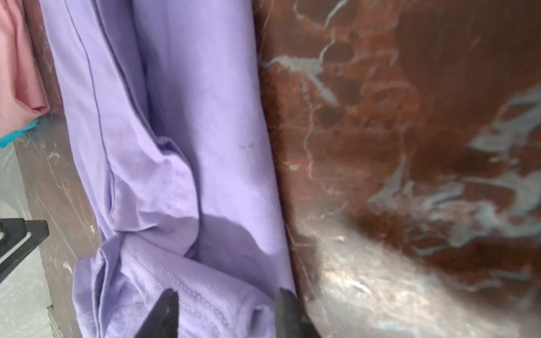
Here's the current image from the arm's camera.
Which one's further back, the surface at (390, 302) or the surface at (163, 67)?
surface at (163, 67)

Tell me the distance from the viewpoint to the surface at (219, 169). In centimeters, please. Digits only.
13.4

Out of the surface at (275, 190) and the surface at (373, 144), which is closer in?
surface at (373, 144)

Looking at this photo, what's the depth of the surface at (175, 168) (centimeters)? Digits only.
14.7

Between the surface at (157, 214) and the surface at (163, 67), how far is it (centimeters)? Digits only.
8.3

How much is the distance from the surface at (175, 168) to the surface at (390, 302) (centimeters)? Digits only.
10.9

